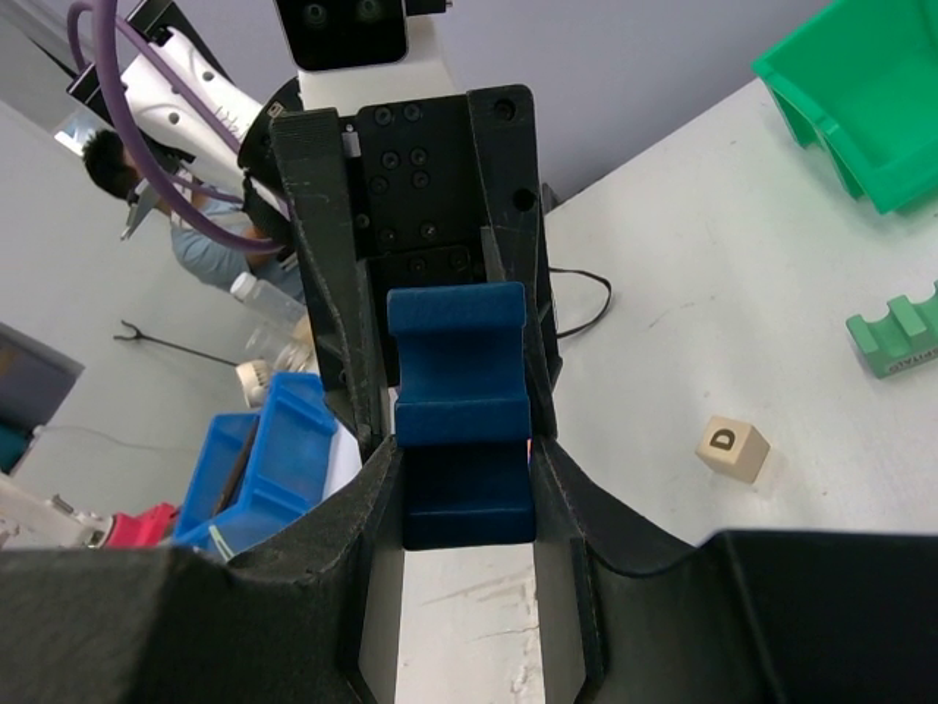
fingertip-to-green block near <897, 335> lateral offset (mm): 246 to the right
the green block near <897, 335> offset from the fingertips along pointing direction (mm): 144
